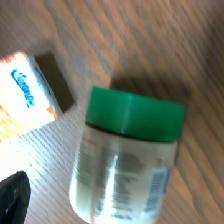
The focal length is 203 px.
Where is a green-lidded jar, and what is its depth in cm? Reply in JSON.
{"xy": [129, 118], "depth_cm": 11.9}
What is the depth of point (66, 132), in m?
0.17
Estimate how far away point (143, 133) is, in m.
0.12
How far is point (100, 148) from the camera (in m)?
0.12
